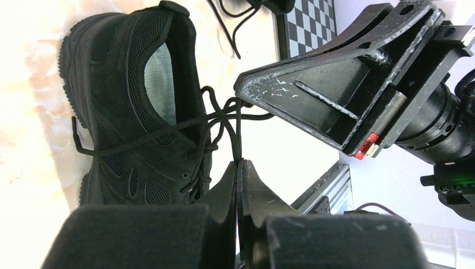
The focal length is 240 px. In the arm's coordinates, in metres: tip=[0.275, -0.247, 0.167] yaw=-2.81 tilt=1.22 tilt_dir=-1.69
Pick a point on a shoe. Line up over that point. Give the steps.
Shoe: pixel (127, 61)
Going straight down, the gripper lands at: (190, 166)
Error right in the image ≈ -0.047 m
Error up in the image ≈ 0.070 m
Image right, in the arm's axes = (cos(yaw), sin(yaw)) = (cos(-2.81), sin(-2.81)) = (-0.946, -0.326)
Image up, in the arm's axes = (-sin(yaw), cos(yaw)) = (0.326, -0.946)
Move = error right × image right + error up × image up = -0.047 × (-0.946, -0.326) + 0.070 × (0.326, -0.946) = (0.067, -0.051) m
Target = tip + move = (0.275, -0.247) + (0.067, -0.051) = (0.342, -0.298) m
Length of the move = √(0.067² + (-0.051)²) = 0.084 m
Lined up already (within 0.02 m)? 0.084 ≥ 0.02, so no
